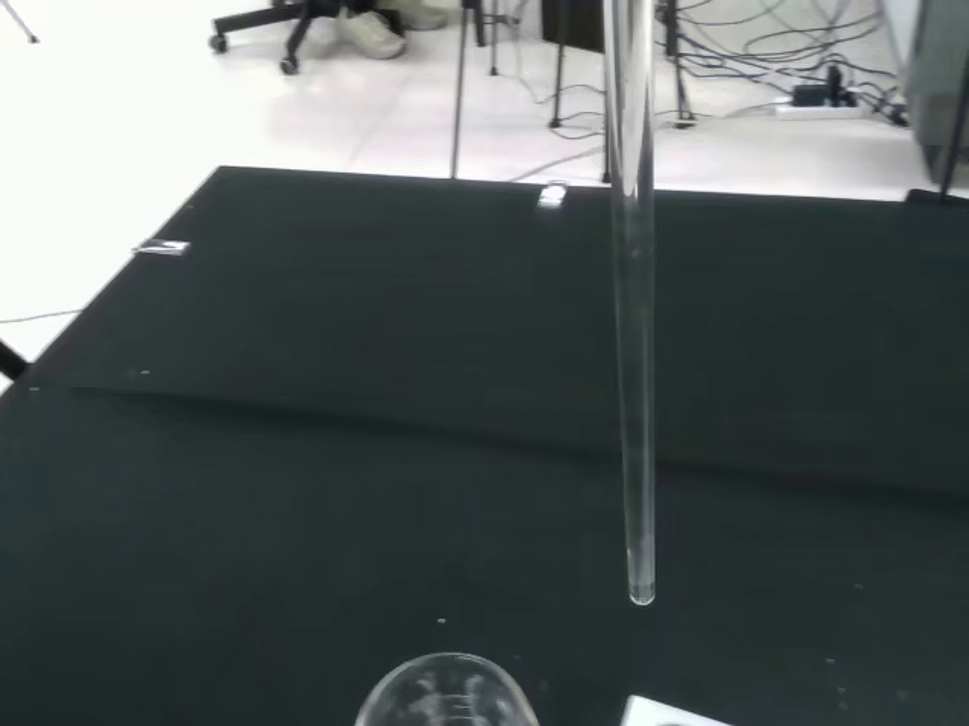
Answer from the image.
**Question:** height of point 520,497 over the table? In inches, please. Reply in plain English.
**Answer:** Point 520,497 is 0in above the table.

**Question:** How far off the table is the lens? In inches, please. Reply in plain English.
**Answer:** The camera is 17in above the table.

